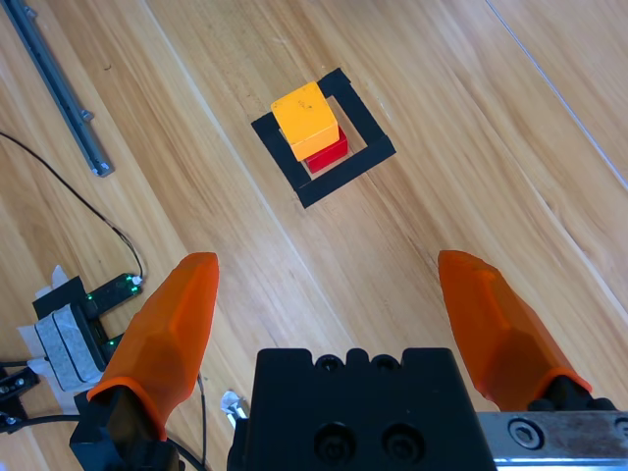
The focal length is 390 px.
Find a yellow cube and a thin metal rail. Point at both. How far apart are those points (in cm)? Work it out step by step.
Yellow cube: pixel (307, 118), depth ~ 29.2 cm
Thin metal rail: pixel (59, 88), depth ~ 38.5 cm
Difference across the image ~ 26.0 cm
Depth difference = 38.5 - 29.2 = 9.3 cm
Total distance = sqrt(difference across the image**2 + depth difference**2) = sqrt(26.0**2 + 9.3**2) = 27.6 cm
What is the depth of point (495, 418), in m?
0.076
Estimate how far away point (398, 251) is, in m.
0.356
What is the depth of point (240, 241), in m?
0.370
